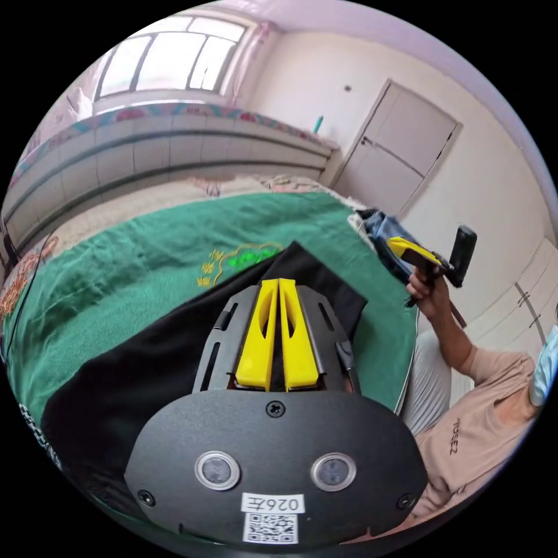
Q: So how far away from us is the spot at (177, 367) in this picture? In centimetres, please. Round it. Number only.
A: 23
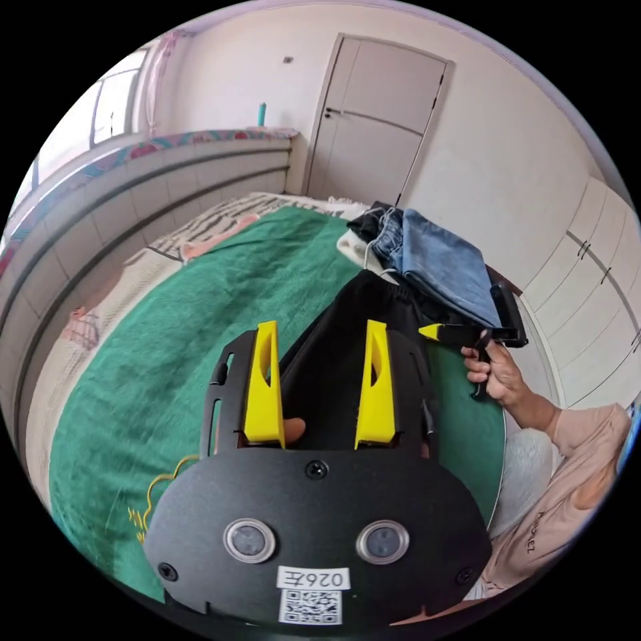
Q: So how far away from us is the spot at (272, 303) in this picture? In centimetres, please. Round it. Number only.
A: 39
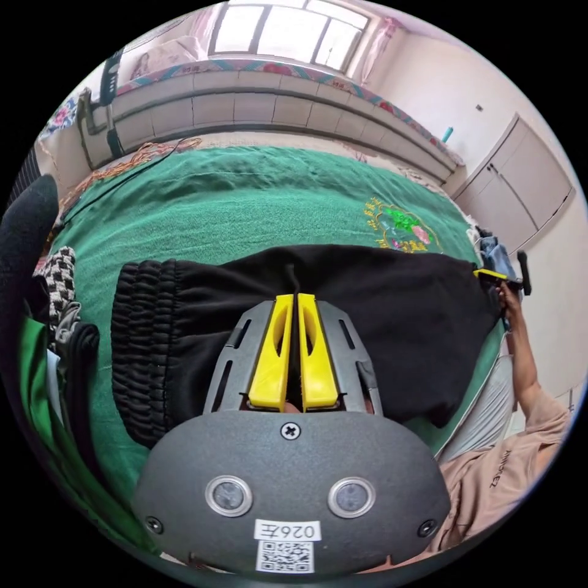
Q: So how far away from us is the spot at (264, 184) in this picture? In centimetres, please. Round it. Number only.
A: 37
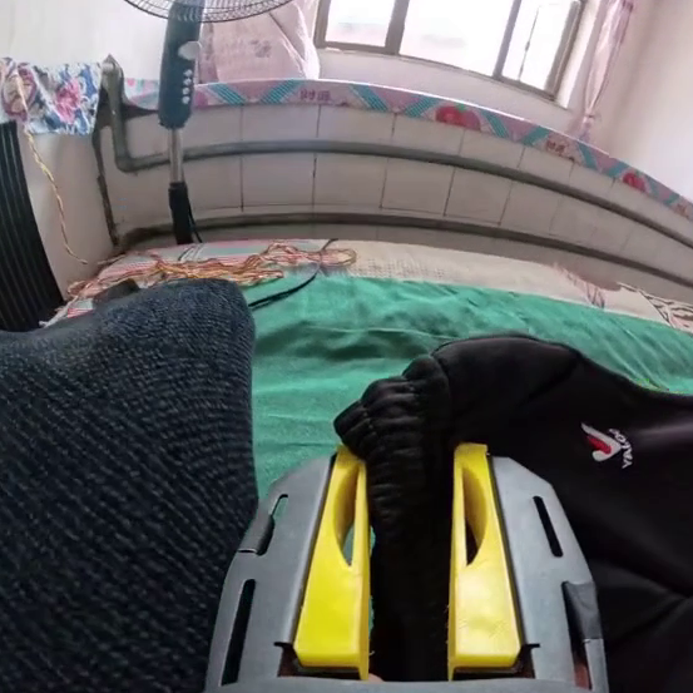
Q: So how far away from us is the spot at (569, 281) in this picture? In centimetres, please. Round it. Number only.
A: 95
